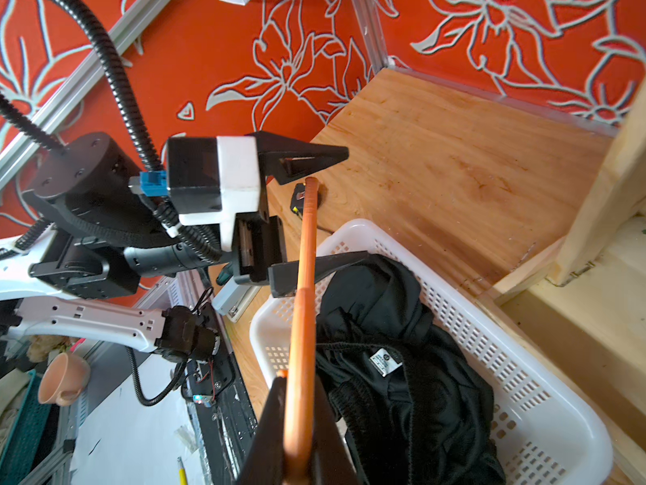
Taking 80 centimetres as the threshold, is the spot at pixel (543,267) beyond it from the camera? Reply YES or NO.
NO
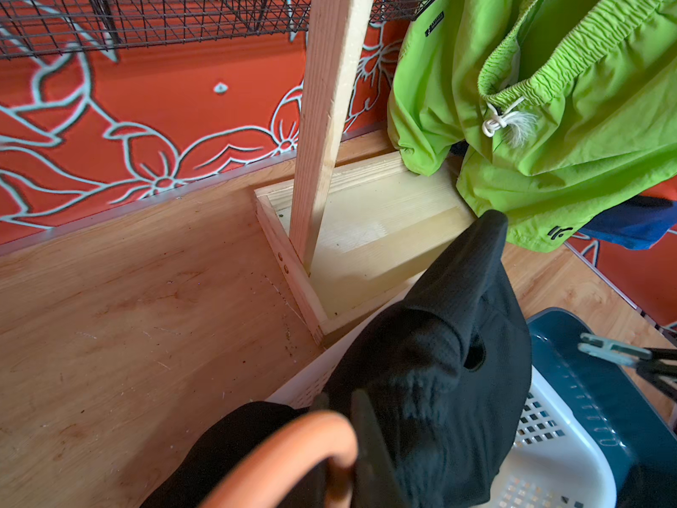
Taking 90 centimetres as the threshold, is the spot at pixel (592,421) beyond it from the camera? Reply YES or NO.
NO
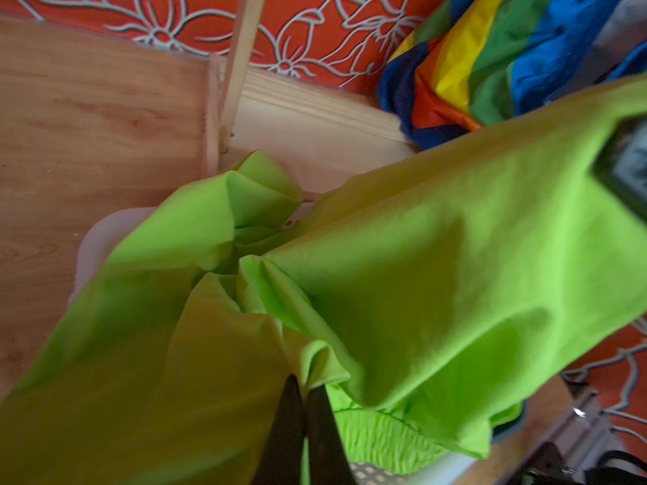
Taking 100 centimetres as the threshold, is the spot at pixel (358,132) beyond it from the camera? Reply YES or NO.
NO
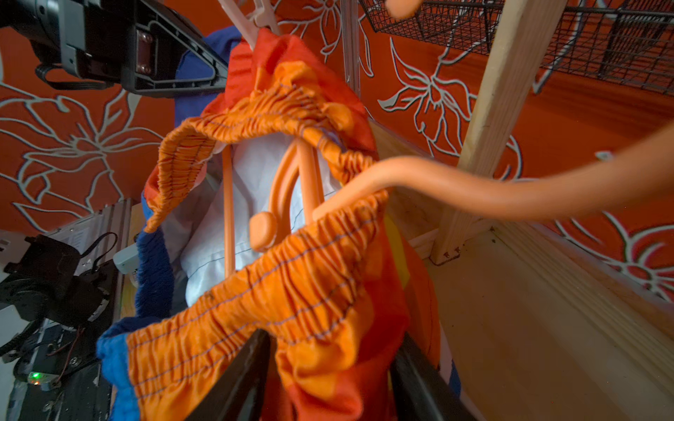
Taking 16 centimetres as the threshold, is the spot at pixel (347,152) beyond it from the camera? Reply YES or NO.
NO
